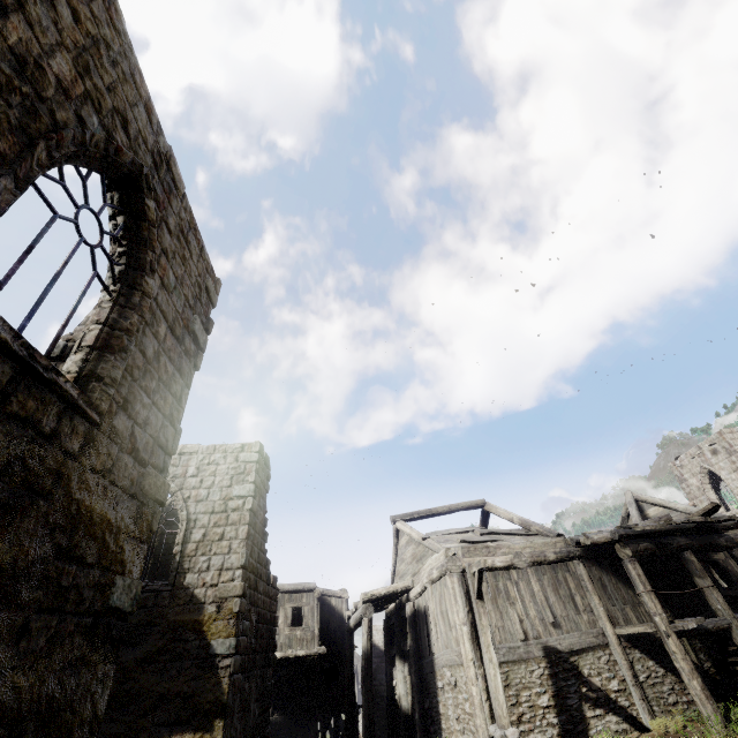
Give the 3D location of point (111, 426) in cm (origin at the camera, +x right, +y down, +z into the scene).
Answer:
(-297, 66, 426)

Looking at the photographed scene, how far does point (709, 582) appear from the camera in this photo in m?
11.5

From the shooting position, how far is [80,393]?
374 cm

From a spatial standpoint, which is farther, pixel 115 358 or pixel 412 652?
pixel 412 652

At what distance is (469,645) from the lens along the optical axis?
35.8ft

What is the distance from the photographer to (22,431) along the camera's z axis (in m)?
3.08

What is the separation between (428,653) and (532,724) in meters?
4.13

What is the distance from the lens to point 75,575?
3641 mm

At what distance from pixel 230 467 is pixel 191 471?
129cm

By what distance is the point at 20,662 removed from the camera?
3.01 meters

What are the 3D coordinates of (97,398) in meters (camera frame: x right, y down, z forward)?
(-2.95, 0.32, 4.01)

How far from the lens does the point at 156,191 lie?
545 centimetres

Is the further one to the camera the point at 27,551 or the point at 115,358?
the point at 115,358

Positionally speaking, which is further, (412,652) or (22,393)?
(412,652)

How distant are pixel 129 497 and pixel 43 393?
187cm

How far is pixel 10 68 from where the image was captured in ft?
10.0

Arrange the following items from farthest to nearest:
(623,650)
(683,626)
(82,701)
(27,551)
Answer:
1. (623,650)
2. (683,626)
3. (82,701)
4. (27,551)

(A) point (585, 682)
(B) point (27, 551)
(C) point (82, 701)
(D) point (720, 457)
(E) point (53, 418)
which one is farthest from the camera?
(D) point (720, 457)

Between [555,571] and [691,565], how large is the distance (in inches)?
160

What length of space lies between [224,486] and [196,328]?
767cm

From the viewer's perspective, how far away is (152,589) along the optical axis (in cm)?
1061

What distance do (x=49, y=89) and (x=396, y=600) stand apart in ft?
65.9

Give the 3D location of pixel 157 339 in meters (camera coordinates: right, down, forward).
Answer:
(-3.08, -0.43, 5.38)
